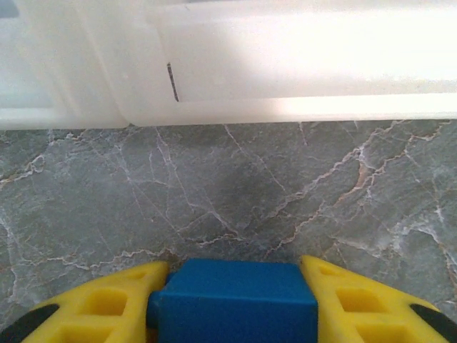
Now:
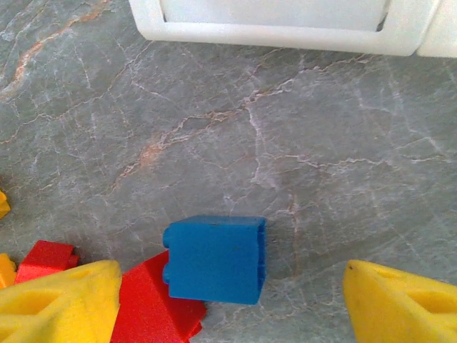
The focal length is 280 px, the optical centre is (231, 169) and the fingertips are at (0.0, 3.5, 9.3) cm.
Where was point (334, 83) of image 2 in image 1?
[93, 154]
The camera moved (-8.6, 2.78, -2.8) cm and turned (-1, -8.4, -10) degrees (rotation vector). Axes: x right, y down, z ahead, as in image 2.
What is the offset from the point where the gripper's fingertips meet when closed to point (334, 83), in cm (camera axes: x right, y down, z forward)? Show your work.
Match in image 1: (93, 154)
Lens distortion: small
Without the rotation = (93, 154) rotated by (1, 8.4, 10) degrees = (145, 131)
Disparity in x = 145 - 334 = -189 px
Pixels from centre = 145 - 231 = -86 px
Depth = (focal length · move right - pixels from centre · move ahead) / disparity = (280 · (-8.6) - (-86) · (-2.8)) / (-189) = (-2408 - 240.8) / (-189) = -2648.8 / (-189) = 14.0 cm
Right of the camera = (x - centre x) · depth / focal length = (334 - 231) · 14.0 / 280 = 5.2 cm
Down from the camera = (y - centre y) · depth / focal length = (83 - 169) · 14.0 / 280 = -4.3 cm
Offset = (right, down, depth) - fingertips = (5.2, -4.3, 14.0) - (0.0, 3.5, 9.3) = (5.2, -7.8, 4.7) cm
Is that point where the fingertips would close? no
